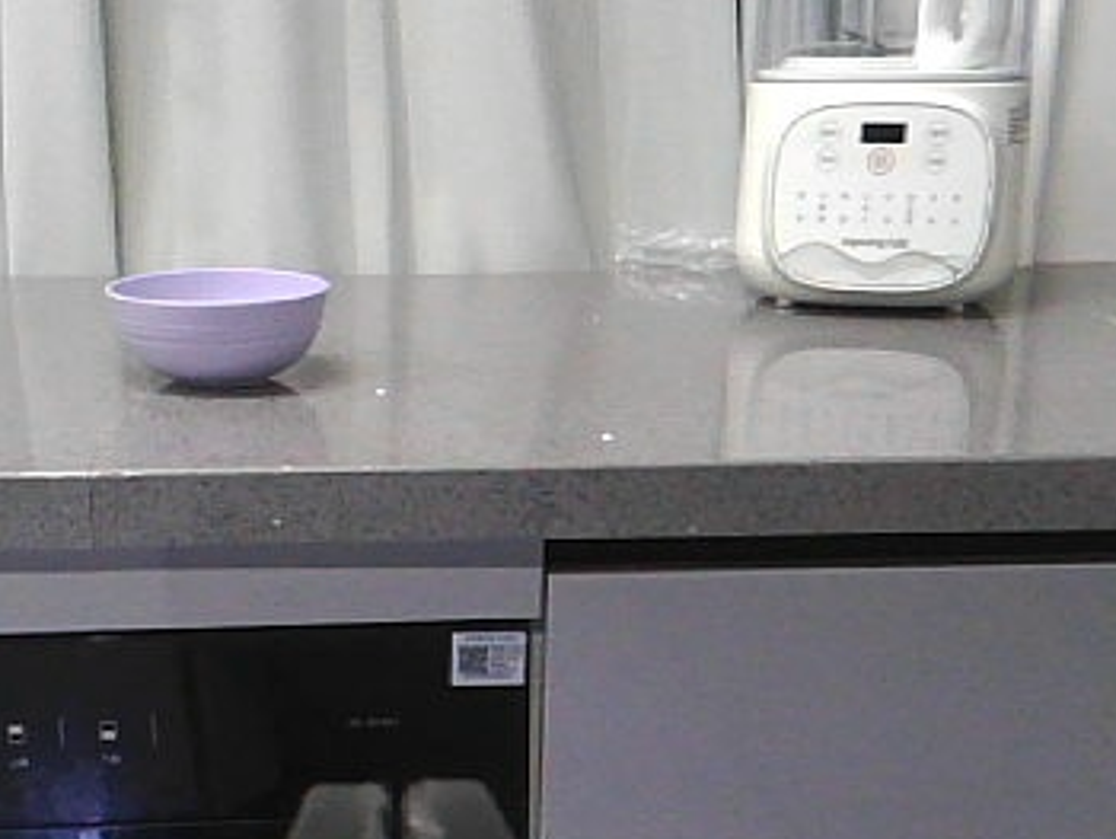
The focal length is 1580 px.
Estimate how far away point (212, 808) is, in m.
0.85
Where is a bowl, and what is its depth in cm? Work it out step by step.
Pixel: (192, 323)
Opposite edges: (116, 326), (317, 326)
Apparent size = 317 - 116 = 201 px
Actual size ≈ 11.7 cm
Distance = focal length * actual size / apparent size = 1580 * 11.7 / 201 = 92.0 cm
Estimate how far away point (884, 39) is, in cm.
118.8
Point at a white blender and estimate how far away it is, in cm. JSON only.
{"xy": [888, 126], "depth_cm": 111.0}
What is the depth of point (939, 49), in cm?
113.5
